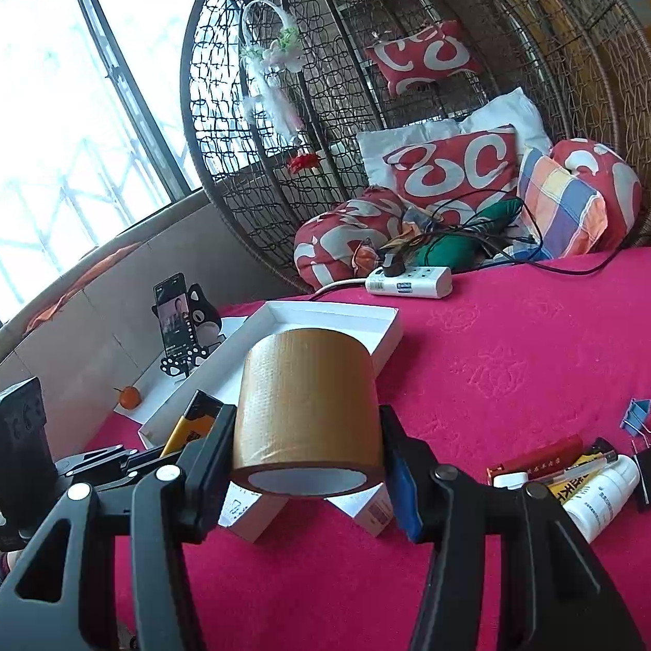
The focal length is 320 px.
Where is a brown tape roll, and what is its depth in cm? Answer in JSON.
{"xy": [308, 434], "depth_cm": 8.3}
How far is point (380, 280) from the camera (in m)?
0.47
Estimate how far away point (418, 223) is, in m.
0.69
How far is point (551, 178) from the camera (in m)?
0.39
